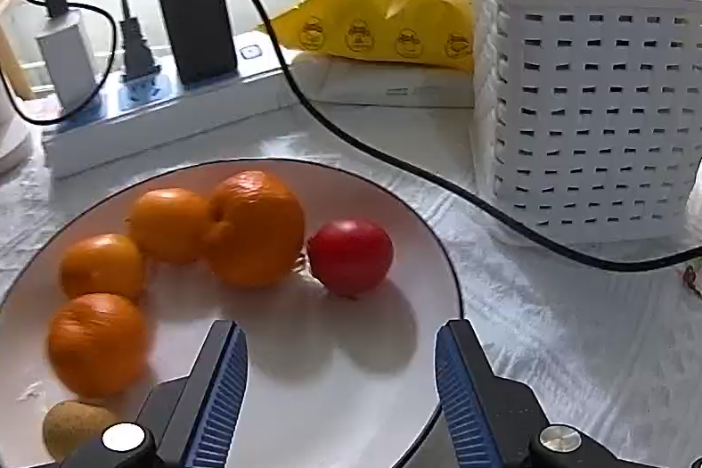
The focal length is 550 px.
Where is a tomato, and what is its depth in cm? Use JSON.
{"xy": [350, 256], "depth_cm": 19.1}
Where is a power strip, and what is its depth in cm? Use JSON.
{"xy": [170, 116], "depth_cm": 31.0}
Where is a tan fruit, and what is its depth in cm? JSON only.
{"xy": [77, 425], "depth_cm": 14.8}
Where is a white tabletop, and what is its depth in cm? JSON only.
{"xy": [616, 392], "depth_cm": 16.8}
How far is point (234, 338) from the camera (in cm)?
10.7
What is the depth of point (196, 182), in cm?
24.3
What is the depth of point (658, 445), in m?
0.149
